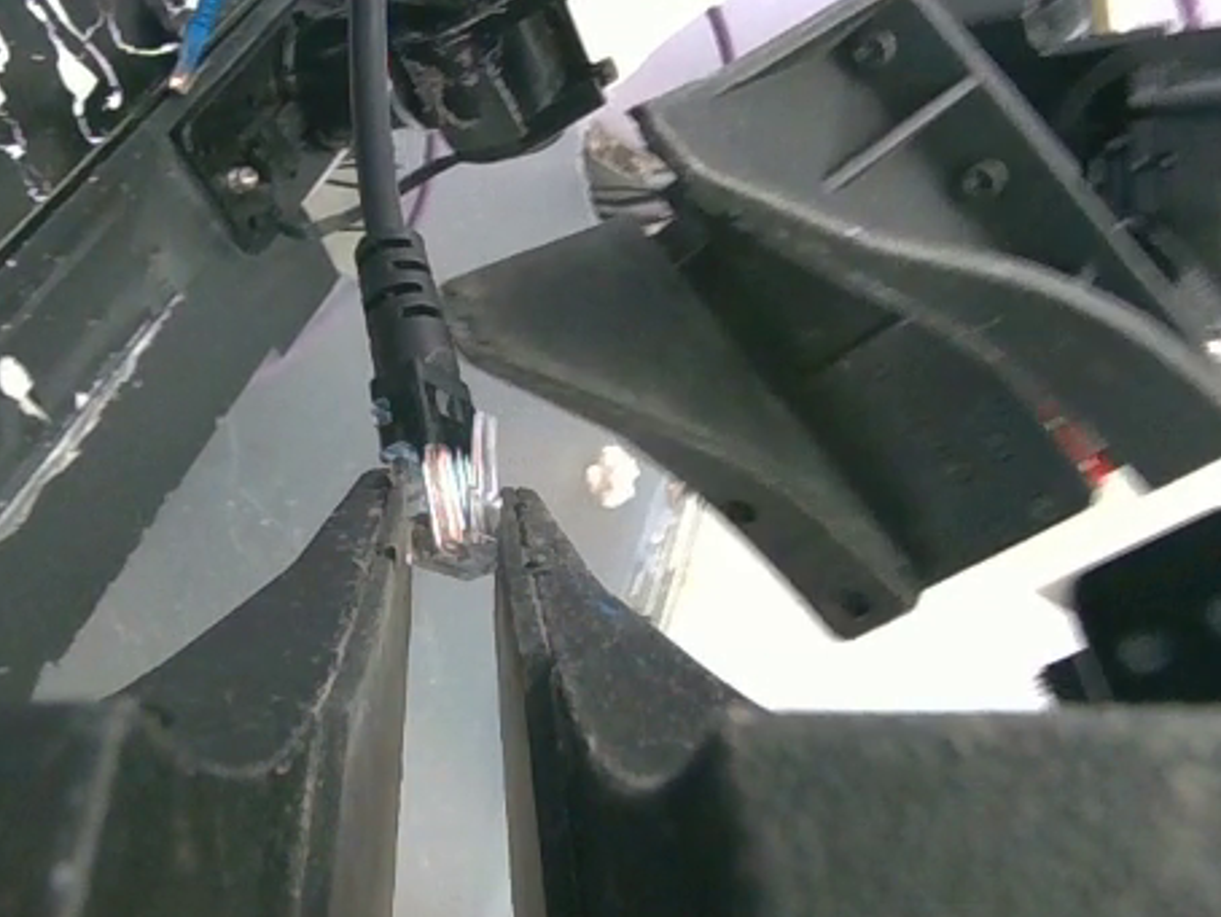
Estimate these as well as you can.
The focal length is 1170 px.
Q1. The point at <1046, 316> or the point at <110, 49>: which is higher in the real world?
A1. point at <1046, 316>

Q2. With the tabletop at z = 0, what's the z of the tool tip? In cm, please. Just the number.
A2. 27.9

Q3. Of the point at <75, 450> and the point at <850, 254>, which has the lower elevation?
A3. point at <75, 450>

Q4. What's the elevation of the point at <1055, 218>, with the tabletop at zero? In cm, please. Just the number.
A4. 34.5

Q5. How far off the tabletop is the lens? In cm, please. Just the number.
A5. 35.9

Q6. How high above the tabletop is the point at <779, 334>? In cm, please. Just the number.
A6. 29.2

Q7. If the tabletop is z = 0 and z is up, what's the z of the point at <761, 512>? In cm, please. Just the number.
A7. 29.0

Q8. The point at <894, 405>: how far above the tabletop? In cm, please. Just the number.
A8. 31.3

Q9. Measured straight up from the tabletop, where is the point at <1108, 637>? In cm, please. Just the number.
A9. 34.7

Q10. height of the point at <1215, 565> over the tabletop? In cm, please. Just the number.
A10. 36.5

